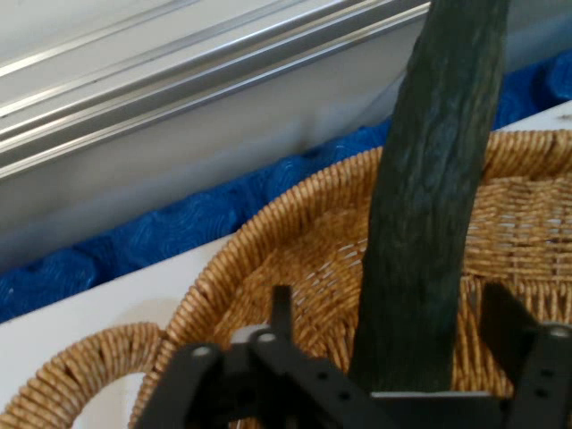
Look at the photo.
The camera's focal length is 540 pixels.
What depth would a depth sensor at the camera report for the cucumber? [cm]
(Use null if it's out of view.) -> About 18.4 cm.
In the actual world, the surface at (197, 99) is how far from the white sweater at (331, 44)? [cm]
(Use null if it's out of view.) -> null
